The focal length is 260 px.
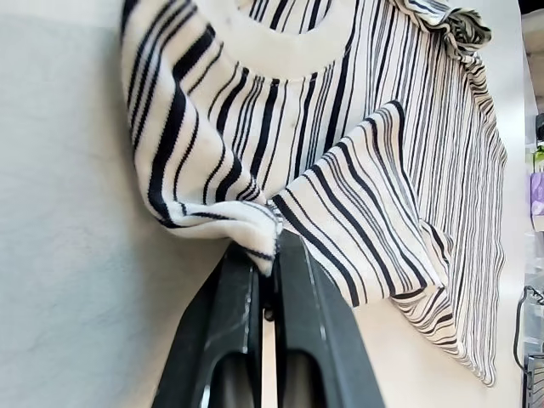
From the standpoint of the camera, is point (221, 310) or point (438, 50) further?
point (438, 50)

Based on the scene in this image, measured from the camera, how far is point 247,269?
6.7 cm

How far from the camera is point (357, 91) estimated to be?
0.149 metres

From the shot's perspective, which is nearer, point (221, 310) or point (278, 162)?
point (221, 310)

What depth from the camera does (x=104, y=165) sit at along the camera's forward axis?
74 millimetres

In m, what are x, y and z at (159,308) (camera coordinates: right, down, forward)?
(-0.035, 0.028, 0.081)

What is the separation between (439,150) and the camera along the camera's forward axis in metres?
0.235

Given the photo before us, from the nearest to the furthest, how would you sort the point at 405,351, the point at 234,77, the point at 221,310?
1. the point at 221,310
2. the point at 234,77
3. the point at 405,351

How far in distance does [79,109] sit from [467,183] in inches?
13.31

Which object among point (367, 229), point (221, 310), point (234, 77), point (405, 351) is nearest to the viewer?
point (221, 310)

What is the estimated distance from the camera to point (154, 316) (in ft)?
0.264

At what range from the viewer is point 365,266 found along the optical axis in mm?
127

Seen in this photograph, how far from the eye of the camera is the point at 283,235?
0.255 feet

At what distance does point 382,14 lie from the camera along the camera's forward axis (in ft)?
0.553

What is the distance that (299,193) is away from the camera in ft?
0.372

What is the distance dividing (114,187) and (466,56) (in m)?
0.334

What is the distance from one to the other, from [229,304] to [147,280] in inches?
1.35

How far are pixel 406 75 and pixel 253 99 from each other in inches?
6.11

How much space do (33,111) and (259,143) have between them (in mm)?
70

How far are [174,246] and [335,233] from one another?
72mm

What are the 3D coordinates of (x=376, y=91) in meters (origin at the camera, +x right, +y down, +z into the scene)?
(0.067, -0.081, 0.164)

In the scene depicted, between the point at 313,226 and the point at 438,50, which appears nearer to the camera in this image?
the point at 313,226

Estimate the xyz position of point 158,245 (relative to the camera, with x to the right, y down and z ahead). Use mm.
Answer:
(-35, 8, 80)
